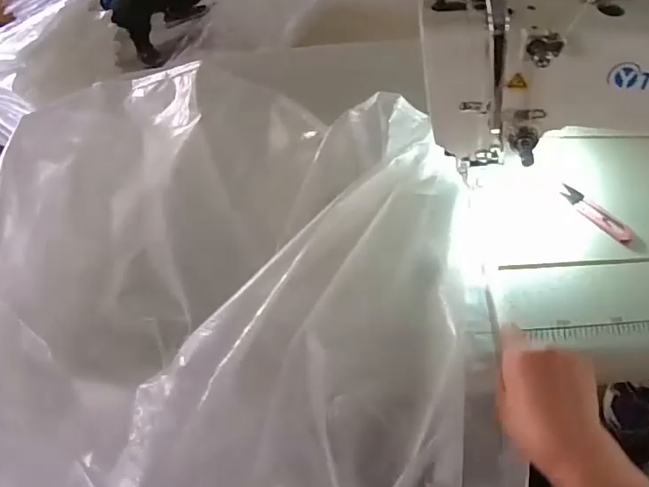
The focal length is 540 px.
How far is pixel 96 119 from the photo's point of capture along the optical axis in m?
0.660

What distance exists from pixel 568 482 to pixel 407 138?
0.369 metres

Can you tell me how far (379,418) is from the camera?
414mm

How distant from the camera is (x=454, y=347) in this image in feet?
1.316

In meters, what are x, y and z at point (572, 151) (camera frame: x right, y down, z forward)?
(0.279, -0.106, 0.559)

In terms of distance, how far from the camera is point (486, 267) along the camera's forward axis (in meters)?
0.488

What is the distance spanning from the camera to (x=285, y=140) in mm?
605

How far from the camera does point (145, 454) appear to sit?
374 mm

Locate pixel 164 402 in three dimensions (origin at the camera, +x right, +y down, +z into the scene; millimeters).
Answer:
(-128, 120, 392)

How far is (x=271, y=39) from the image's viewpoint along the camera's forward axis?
84.26 inches

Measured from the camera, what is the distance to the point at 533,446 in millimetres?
336

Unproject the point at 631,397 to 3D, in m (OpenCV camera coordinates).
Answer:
(0.367, 0.193, 0.558)

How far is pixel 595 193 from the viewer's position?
1.680 feet
